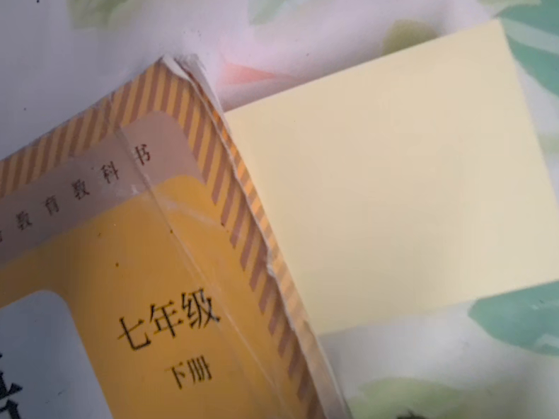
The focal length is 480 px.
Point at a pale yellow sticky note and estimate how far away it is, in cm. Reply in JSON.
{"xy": [395, 158], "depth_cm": 10.9}
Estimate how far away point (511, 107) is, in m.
0.11
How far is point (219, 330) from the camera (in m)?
0.12
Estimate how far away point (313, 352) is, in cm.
11.4
